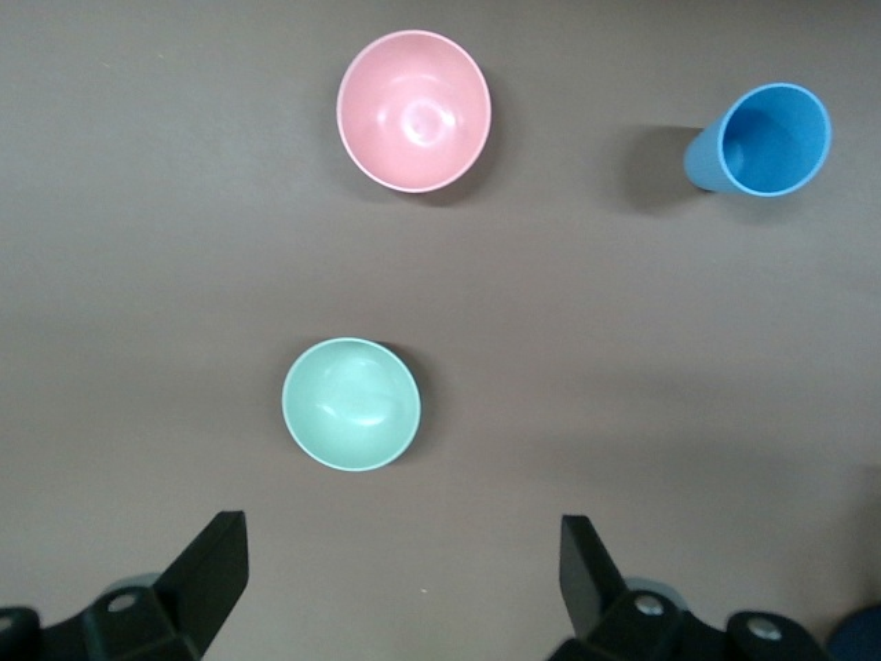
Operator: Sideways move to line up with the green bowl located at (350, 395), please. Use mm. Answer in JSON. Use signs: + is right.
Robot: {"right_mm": -85}
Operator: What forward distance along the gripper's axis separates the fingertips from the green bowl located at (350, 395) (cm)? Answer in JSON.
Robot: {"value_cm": 39.9}
